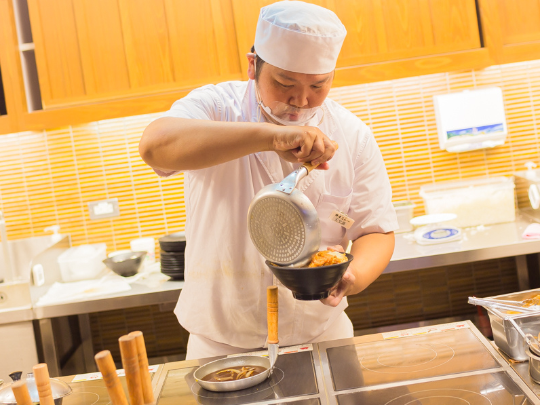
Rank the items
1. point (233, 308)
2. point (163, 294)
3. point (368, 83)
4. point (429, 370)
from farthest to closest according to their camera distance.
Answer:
point (368, 83) > point (163, 294) > point (233, 308) > point (429, 370)

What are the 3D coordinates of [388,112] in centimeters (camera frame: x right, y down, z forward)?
(66, -50, 309)

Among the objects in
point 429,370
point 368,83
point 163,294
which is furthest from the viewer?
point 368,83

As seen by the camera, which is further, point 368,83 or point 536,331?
point 368,83

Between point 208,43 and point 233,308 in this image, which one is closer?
point 233,308

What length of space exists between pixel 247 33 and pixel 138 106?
2.09 ft

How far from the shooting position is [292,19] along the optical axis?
129cm

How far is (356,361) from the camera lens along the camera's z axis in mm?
1288

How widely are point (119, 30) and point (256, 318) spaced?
5.82ft

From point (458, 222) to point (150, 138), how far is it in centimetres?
206

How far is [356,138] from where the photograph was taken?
156 centimetres

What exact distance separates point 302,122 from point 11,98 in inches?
76.5

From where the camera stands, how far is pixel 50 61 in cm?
271

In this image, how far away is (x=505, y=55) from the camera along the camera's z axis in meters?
2.70

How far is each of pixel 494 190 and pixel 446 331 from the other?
1626mm

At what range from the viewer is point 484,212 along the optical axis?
285cm

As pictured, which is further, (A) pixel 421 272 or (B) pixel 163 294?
(A) pixel 421 272

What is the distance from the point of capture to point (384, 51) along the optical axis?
2694mm

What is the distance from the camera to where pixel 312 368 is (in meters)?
1.27

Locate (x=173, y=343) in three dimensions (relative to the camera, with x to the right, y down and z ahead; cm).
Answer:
(-55, 81, 318)

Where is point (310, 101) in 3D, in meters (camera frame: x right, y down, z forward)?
(0.10, -0.24, 1.32)

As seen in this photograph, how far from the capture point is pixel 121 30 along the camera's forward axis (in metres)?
2.68

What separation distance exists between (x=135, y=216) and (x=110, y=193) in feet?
0.61
